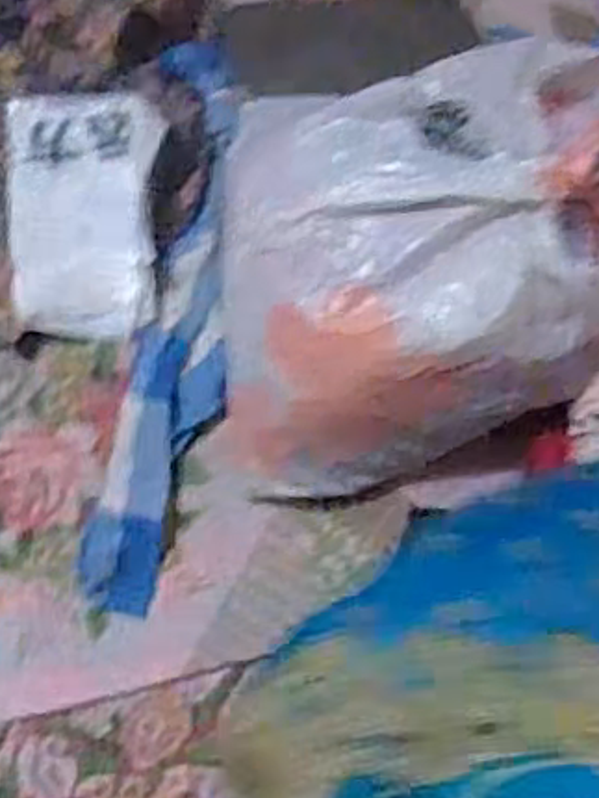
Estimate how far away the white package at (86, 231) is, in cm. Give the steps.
Opposite edges: (86, 93), (91, 341)
Actual size ≈ 22.1 cm
Size in the image = √((91 - 86)² + (341 - 93)²) = 248 px
Focal length ≈ 1070 px
Depth = focal length · actual size / size in the image = 1070 · 22.1 / 248 = 95.4 cm
